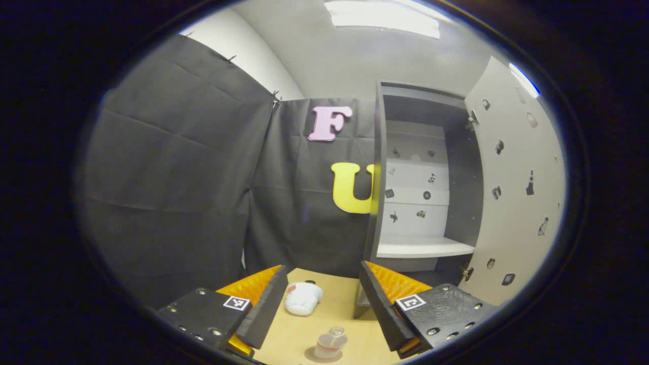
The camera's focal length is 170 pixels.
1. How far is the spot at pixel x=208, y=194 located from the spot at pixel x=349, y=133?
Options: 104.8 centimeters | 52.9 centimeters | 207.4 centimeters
104.8 centimeters
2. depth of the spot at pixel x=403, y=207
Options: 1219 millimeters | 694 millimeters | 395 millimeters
694 millimeters
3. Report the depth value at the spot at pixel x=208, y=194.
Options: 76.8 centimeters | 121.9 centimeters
76.8 centimeters
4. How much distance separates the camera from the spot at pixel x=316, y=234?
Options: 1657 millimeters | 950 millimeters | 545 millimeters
950 millimeters
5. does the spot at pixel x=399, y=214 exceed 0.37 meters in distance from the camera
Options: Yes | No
Yes
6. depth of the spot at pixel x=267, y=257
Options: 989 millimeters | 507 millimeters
989 millimeters
